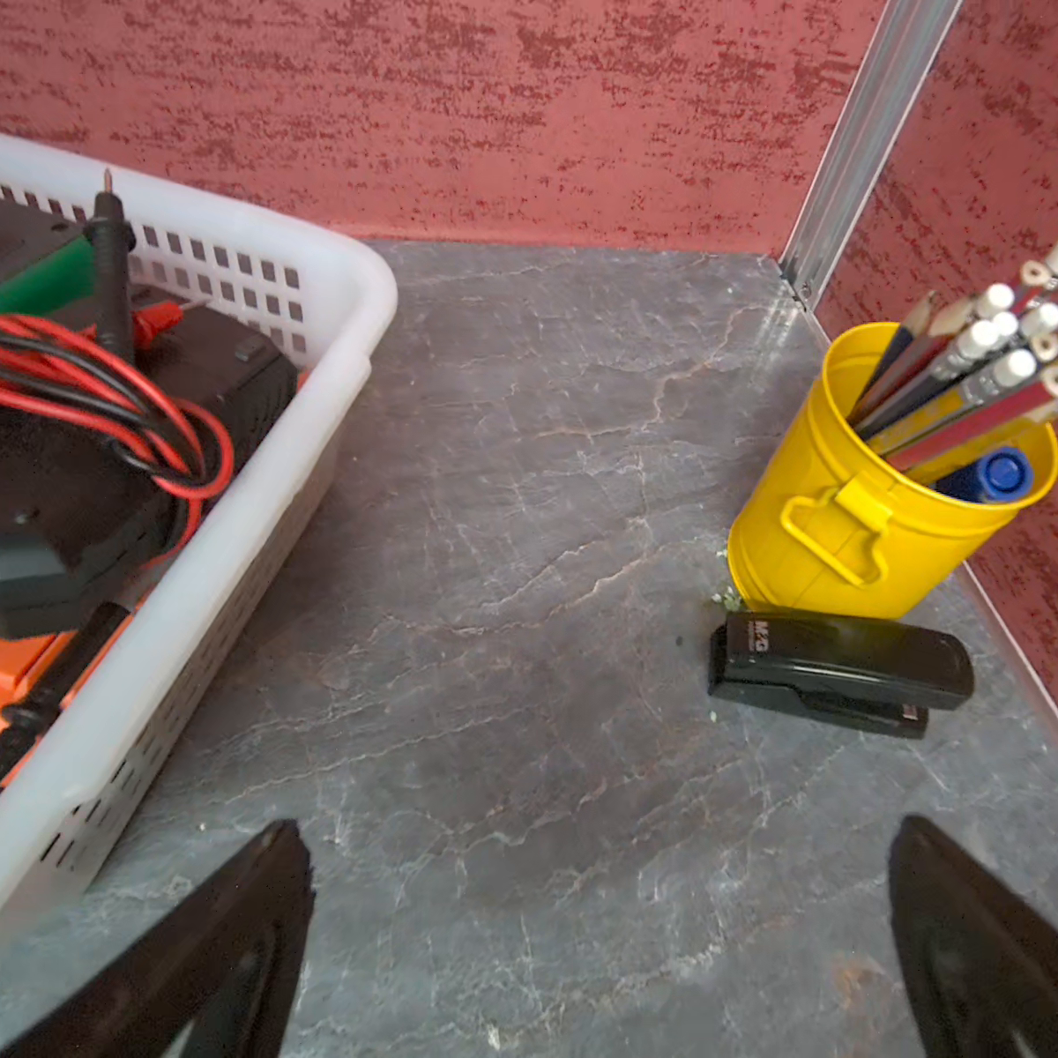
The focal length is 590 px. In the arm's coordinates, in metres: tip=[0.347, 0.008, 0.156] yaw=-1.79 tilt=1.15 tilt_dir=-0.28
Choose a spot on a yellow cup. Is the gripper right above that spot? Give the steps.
Yellow cup: pixel (845, 538)
Going straight down, the gripper lands at: (539, 952)
Error right in the image: about 0.106 m
Error up in the image: about 0.120 m
Image right, in the arm's axes = (cos(yaw), sin(yaw)) = (cos(-1.79), sin(-1.79)) = (-0.217, -0.976)
Image up, in the arm's axes = (-sin(yaw), cos(yaw)) = (0.976, -0.217)
Move = error right * image right + error up * image up = 0.106 * (-0.217, -0.976) + 0.120 * (0.976, -0.217) = (0.094, -0.129) m
Target = tip + move = (0.347, 0.008) + (0.094, -0.129) = (0.441, -0.121) m
Distance to move = sqrt(0.094^2 + (-0.129)^2) = 0.160 m
Lined up (within 0.02 m)? 0.160 >= 0.02, so no
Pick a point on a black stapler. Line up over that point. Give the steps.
Black stapler: pixel (862, 674)
Going straight down, the gripper lands at: (539, 952)
Error right in the image: about 0.123 m
Error up in the image: about 0.086 m
Image right, in the arm's axes = (cos(yaw), sin(yaw)) = (cos(-1.79), sin(-1.79)) = (-0.217, -0.976)
Image up, in the arm's axes = (-sin(yaw), cos(yaw)) = (0.976, -0.217)
Move = error right * image right + error up * image up = 0.123 * (-0.217, -0.976) + 0.086 * (0.976, -0.217) = (0.057, -0.139) m
Target = tip + move = (0.347, 0.008) + (0.057, -0.139) = (0.404, -0.131) m
Distance to move = sqrt(0.057^2 + (-0.139)^2) = 0.150 m
Already lined up (within 0.02 m)? 0.150 >= 0.02, so no
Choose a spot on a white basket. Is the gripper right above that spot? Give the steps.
White basket: pixel (298, 280)
Going straight down, the gripper lands at: (539, 952)
Error right in the image: about -0.120 m
Error up in the image: about 0.209 m
Image right, in the arm's axes = (cos(yaw), sin(yaw)) = (cos(-1.79), sin(-1.79)) = (-0.217, -0.976)
Image up, in the arm's axes = (-sin(yaw), cos(yaw)) = (0.976, -0.217)
Move = error right * image right + error up * image up = -0.120 * (-0.217, -0.976) + 0.209 * (0.976, -0.217) = (0.230, 0.072) m
Target = tip + move = (0.347, 0.008) + (0.230, 0.072) = (0.577, 0.080) m
Distance to move = sqrt(0.230^2 + 0.072^2) = 0.241 m
Lined up (within 0.02 m)? 0.241 >= 0.02, so no
